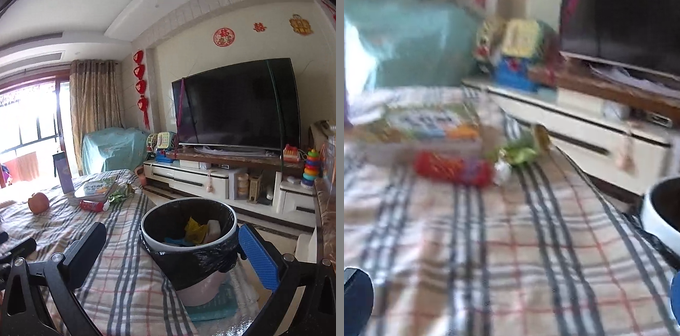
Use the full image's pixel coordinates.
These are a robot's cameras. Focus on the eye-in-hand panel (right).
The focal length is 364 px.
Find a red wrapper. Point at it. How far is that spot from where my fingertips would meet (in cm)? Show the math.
Where the fingertips would meet: at (517, 260), depth ≈ 13.1 cm
Red wrapper: at (454, 168), depth ≈ 41.3 cm
Forward = object depth − fingertip depth = 41.3 − 13.1 = 28.2 cm
Right of the fingertips ≈ -7.3 cm
Down from the fingertips ≈ -3.2 cm
Distance = √(forward² + right² + down²) = √(28.2² + (-7.3)² + (-3.2)²) = 29.3 cm
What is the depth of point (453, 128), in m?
0.522
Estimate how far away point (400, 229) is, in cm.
32.5
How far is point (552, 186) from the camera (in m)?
0.415
